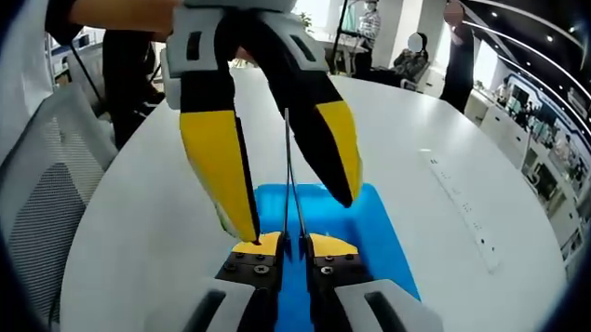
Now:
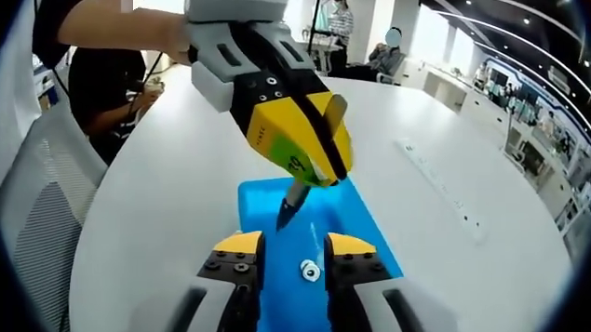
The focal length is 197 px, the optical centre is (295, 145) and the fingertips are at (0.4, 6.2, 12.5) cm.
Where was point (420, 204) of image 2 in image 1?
[440, 222]
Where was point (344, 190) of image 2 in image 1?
[368, 201]
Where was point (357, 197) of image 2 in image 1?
[382, 211]
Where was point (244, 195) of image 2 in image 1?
[263, 200]
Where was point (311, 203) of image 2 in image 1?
[330, 212]
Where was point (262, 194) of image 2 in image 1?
[282, 200]
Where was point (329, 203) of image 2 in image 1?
[349, 213]
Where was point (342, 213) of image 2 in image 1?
[362, 225]
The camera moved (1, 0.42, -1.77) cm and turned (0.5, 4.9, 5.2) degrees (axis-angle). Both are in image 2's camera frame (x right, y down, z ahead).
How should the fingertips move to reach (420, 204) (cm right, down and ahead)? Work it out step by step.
In image 1: (440, 222)
Lens distortion: too large to triangulate
Depth by eye ≈ 25.3 cm
Right of the camera ≈ 19.4 cm
Down from the camera ≈ 9.1 cm
Offset = (right, down, depth) − fingertips = (19.4, 9.1, 25.3) − (0.4, 6.2, 12.5) = (19.0, 2.9, 12.8) cm
Would the fingertips close on that exact spot? no
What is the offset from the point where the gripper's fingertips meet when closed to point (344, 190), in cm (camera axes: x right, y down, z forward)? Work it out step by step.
In image 1: (368, 201)
Lens distortion: too large to triangulate
Depth by eye ≈ 21.5 cm
Right of the camera ≈ 5.6 cm
Down from the camera ≈ 5.1 cm
Offset = (right, down, depth) − fingertips = (5.6, 5.1, 21.5) − (0.4, 6.2, 12.5) = (5.2, -1.1, 9.0) cm
Would the fingertips close on that exact spot? no
